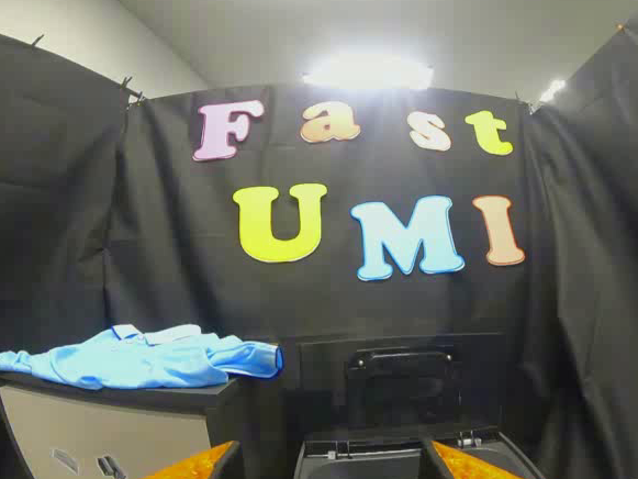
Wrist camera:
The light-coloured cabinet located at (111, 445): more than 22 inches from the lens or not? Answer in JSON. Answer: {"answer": false}
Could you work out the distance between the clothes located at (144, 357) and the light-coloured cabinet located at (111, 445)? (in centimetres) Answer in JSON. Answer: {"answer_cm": 13.3}
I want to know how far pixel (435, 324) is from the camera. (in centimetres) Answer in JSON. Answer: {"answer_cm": 107.9}
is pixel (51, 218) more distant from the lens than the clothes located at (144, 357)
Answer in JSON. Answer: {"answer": true}
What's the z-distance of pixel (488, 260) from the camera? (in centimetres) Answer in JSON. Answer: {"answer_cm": 115.0}
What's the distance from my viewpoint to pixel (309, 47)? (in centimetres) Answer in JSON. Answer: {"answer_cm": 246.8}
